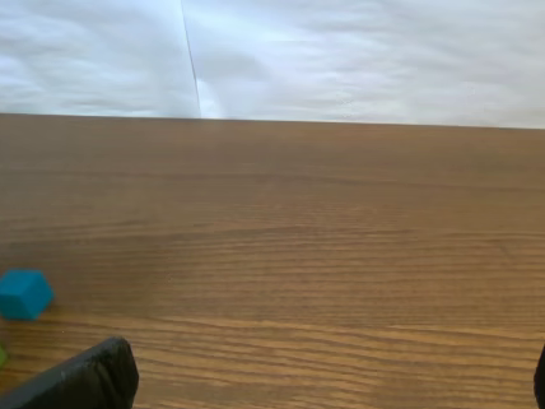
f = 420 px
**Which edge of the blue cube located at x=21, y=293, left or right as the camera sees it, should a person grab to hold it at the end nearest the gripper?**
right

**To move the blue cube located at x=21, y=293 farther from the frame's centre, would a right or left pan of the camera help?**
right

